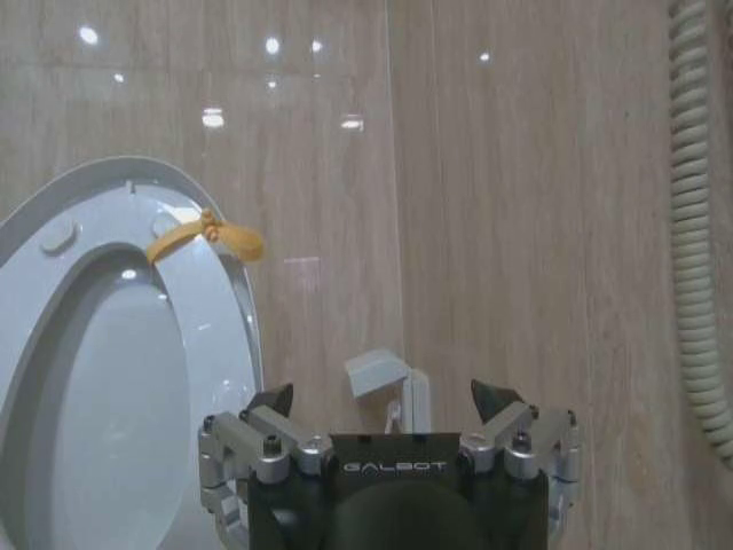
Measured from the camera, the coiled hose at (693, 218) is 0.269 meters away.
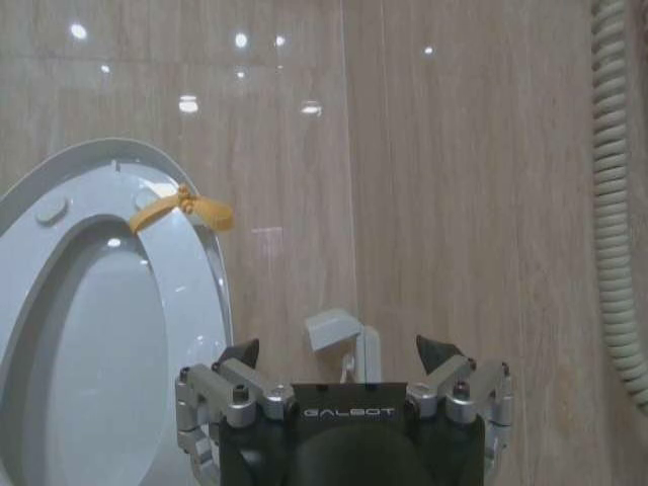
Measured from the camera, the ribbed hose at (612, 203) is 0.269 meters away.
